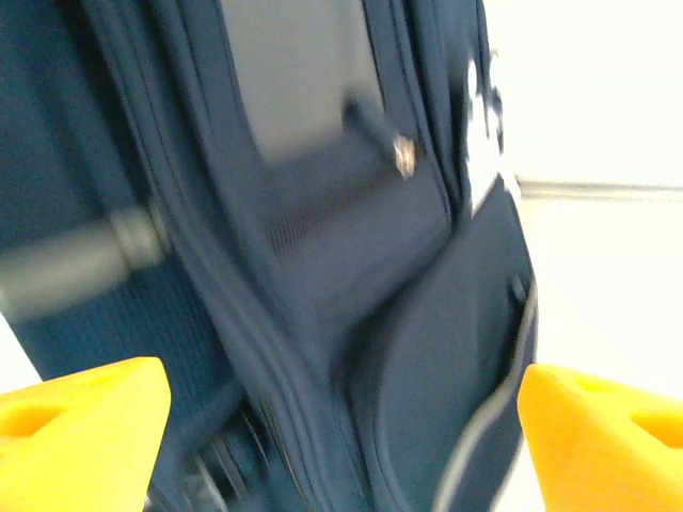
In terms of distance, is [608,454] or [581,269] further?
[581,269]

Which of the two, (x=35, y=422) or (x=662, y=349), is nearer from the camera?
(x=35, y=422)

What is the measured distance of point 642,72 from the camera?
1.359ft

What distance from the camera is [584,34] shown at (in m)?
0.39

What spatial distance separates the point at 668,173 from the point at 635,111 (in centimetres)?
17.2

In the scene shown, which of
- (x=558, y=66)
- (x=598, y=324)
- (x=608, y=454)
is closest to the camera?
(x=608, y=454)

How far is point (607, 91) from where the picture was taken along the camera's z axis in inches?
17.97

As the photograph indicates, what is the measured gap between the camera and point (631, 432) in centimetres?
6.3

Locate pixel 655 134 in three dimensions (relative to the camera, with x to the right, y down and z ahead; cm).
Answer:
(39.1, -14.9, 50.7)

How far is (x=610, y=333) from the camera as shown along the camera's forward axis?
2.032 feet

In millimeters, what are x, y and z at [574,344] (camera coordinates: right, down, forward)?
(367, 138, 642)

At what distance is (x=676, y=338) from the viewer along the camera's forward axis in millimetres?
576

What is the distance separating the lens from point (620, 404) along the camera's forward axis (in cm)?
7.1

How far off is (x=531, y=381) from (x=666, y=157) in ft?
2.05

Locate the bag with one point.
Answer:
(320, 277)

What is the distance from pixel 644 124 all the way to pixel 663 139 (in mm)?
42

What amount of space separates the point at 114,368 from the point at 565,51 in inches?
19.28

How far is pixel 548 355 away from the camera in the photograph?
2.158 feet
